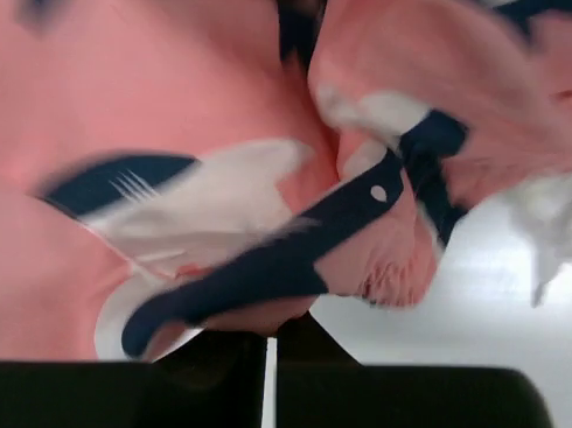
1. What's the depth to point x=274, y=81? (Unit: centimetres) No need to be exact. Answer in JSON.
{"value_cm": 15}
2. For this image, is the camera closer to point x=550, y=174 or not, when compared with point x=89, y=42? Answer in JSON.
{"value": false}
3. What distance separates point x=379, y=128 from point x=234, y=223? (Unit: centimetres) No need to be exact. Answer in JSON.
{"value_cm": 5}
